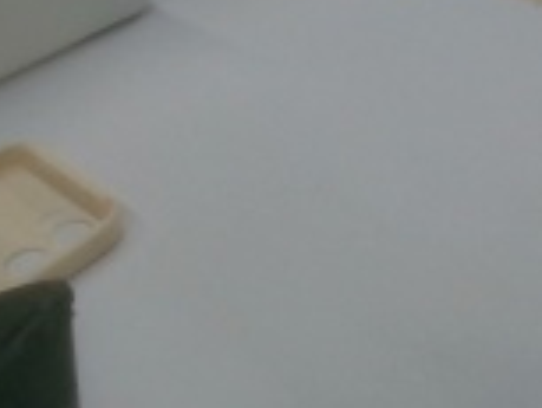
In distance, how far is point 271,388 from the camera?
0.793 ft

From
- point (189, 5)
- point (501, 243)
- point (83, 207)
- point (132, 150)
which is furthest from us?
point (189, 5)

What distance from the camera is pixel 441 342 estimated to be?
249mm

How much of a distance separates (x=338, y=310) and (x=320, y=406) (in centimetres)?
3.9

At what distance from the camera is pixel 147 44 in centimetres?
41.4

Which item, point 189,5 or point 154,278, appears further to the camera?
point 189,5

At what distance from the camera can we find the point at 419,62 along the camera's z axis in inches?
14.92

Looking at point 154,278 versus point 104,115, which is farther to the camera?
point 104,115

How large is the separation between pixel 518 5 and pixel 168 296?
0.845 feet

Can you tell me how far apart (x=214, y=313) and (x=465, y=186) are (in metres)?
0.11

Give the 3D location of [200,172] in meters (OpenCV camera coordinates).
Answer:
(-0.029, -0.013, 0.328)

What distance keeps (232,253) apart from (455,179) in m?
0.10

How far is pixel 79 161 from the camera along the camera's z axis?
0.34 meters

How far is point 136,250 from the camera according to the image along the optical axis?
0.30m

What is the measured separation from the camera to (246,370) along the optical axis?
9.77 inches

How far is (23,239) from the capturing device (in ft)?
1.00

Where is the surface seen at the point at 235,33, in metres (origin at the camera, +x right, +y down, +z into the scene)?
(-0.018, -0.089, 0.415)

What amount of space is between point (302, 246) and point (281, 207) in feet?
0.08

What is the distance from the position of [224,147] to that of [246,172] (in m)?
0.02

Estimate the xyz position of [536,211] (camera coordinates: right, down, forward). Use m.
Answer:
(0.102, 0.003, 0.292)

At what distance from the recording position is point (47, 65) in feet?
1.33

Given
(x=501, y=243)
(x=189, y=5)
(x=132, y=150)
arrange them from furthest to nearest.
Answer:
1. (x=189, y=5)
2. (x=132, y=150)
3. (x=501, y=243)

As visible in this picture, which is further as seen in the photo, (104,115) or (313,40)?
(313,40)
